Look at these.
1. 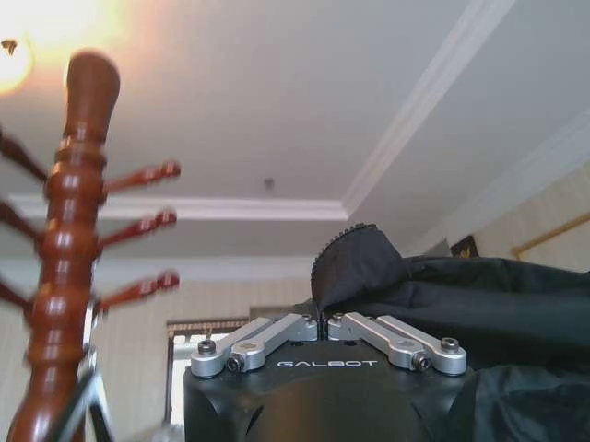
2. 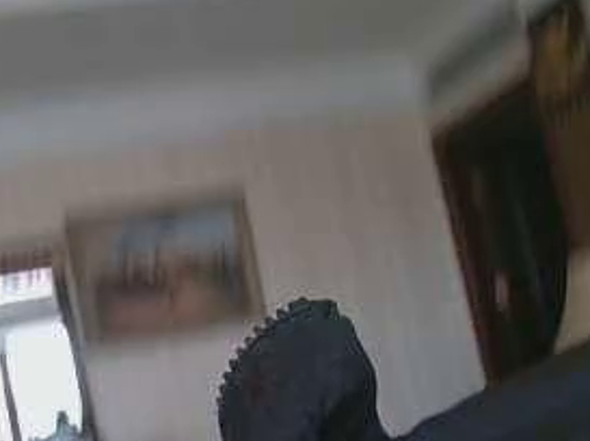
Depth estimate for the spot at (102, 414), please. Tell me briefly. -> Roughly 3.47 m from the viewpoint.
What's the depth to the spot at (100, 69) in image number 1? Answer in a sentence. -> That's 0.62 m.
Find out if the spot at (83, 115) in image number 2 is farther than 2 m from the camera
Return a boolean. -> true
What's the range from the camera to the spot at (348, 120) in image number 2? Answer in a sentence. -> The spot at (348, 120) in image number 2 sits about 4.12 m away.
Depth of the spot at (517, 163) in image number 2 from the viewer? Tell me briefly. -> 3.92 m, roughly.
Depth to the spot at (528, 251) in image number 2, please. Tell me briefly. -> Around 3.95 m.
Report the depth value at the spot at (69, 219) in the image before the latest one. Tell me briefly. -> 0.51 m or so.
